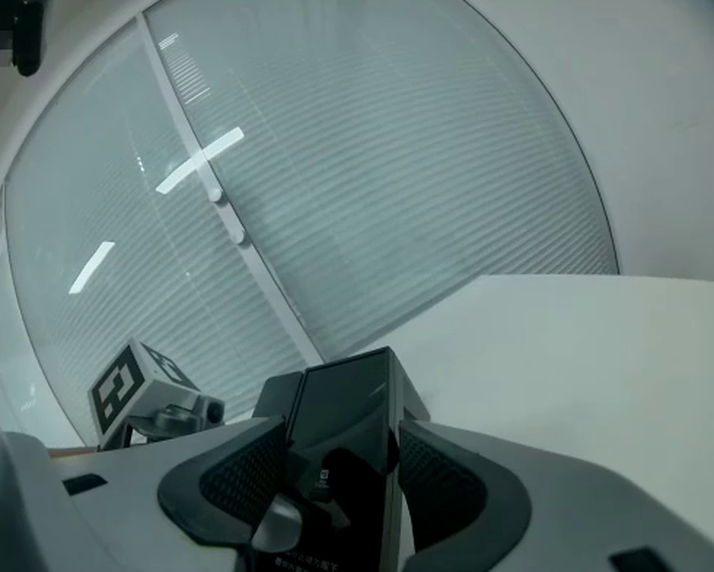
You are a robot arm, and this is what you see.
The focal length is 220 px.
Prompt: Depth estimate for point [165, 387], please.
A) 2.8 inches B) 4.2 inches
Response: B)

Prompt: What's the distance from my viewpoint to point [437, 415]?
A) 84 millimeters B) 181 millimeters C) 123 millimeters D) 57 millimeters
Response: B)

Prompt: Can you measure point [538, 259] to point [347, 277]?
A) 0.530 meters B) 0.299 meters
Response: A)

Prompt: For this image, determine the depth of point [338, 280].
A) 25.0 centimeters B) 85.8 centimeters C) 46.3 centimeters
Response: C)

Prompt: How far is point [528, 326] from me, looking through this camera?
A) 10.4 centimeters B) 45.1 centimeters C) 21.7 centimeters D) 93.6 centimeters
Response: C)

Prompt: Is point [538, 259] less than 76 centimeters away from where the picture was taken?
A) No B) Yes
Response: B)

